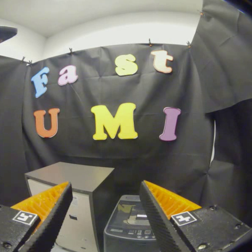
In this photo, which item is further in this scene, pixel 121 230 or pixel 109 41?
pixel 109 41

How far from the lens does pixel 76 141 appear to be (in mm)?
1091

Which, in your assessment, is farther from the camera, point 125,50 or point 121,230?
point 125,50

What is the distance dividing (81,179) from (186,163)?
2.673 feet

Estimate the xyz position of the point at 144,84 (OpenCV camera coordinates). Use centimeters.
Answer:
(14.9, -37.7, 102.9)

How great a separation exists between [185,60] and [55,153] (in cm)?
154.3

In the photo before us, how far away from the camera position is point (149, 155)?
3.433 feet

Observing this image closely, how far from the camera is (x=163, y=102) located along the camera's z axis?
3.350 feet

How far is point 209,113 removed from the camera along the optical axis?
912mm

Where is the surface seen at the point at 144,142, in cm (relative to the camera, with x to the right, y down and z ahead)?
(14.4, 14.3, 104.5)

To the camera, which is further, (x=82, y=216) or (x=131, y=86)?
(x=131, y=86)

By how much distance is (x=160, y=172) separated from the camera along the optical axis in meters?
1.047

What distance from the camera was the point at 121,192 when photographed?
3.571 ft

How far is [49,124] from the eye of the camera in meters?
1.119

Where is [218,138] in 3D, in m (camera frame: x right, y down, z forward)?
(0.697, 0.099, 0.838)

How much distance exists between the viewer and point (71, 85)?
3.589ft

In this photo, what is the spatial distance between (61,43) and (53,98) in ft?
4.139

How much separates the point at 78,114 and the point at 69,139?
0.871ft

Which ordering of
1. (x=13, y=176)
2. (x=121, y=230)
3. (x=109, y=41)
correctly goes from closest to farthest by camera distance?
(x=121, y=230)
(x=13, y=176)
(x=109, y=41)

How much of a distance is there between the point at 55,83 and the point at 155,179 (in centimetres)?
135.3

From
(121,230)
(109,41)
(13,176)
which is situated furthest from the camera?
(109,41)

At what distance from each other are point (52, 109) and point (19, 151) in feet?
2.061

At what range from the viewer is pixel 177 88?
1.003m
